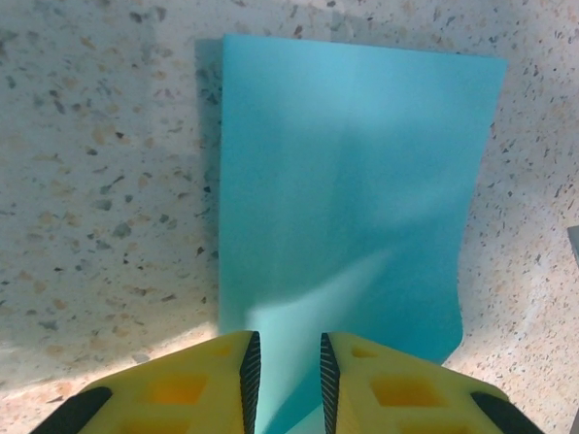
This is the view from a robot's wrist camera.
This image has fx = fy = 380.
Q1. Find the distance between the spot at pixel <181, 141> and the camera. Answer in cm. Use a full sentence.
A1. Along the camera's viewing axis, the spot at pixel <181, 141> is 8.2 centimetres out.

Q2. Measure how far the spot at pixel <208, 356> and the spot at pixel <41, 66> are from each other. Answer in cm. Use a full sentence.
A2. A straight line from the spot at pixel <208, 356> to the spot at pixel <41, 66> would be 6.2 centimetres long.

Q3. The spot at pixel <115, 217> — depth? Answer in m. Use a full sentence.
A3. The estimated depth of the spot at pixel <115, 217> from the camera is 0.081 metres.

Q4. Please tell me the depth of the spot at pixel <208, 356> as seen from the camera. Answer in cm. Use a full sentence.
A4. From the viewpoint of this photo, the spot at pixel <208, 356> is 7.5 centimetres away.

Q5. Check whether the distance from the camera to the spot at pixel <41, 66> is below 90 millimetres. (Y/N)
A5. Y

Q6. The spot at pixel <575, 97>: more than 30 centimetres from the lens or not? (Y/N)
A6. N

